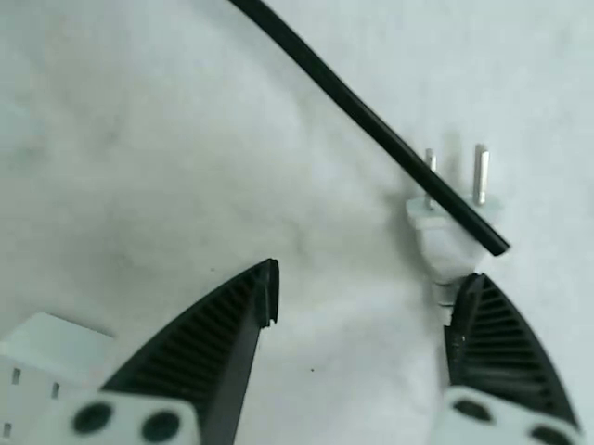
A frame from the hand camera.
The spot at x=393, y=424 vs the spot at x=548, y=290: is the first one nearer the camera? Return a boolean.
False
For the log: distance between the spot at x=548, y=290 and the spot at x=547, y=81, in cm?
6.2
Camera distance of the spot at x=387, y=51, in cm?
11.0
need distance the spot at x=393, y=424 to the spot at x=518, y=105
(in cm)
11.3
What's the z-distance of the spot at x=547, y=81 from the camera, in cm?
11.0
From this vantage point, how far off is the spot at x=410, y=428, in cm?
15.0
